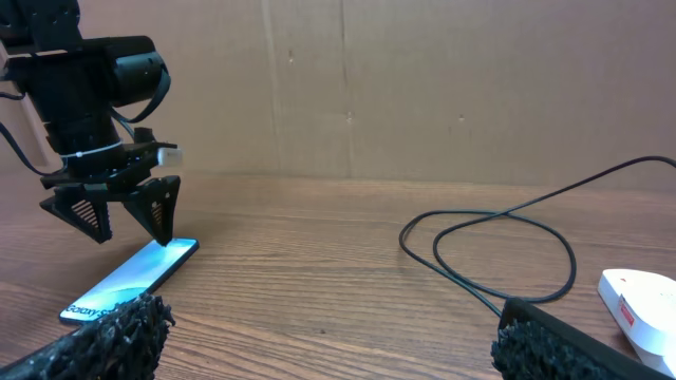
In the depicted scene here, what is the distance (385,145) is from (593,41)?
332mm

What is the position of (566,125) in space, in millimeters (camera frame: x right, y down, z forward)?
(357, -98, 523)

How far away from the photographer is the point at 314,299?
36.8 cm

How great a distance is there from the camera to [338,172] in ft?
2.192

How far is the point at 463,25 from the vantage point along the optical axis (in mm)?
511

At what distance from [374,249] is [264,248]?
0.148 m

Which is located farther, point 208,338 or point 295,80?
point 295,80

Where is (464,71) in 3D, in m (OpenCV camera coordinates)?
(0.203, -0.184, 0.535)

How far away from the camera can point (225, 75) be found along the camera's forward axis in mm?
657

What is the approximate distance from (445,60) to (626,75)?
248 millimetres

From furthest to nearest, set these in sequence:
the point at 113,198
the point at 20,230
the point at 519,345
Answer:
1. the point at 20,230
2. the point at 113,198
3. the point at 519,345

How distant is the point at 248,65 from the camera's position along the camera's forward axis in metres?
0.636

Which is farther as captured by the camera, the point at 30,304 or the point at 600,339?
the point at 30,304

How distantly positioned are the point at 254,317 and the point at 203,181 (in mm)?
435

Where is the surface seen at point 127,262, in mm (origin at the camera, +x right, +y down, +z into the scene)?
(-271, 96, 443)

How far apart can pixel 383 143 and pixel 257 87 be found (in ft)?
0.858

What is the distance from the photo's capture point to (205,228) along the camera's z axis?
52.7cm

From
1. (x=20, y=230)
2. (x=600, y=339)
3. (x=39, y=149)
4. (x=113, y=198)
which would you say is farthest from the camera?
(x=39, y=149)

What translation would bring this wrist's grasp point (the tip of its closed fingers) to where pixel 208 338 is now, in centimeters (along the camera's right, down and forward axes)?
(-12.2, 11.0, 23.5)

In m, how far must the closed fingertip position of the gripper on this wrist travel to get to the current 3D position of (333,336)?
0.249

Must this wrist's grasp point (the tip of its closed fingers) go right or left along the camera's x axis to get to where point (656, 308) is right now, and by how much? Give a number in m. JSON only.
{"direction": "right", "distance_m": 0.241}

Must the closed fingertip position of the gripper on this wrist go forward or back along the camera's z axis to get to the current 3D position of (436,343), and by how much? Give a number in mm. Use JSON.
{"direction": "forward", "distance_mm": 209}

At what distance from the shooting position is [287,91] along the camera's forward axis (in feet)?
2.079

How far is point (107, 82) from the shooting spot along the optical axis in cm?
34.7

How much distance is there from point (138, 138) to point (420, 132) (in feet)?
1.406

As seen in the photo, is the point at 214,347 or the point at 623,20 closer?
the point at 214,347

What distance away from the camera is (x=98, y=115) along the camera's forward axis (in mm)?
343
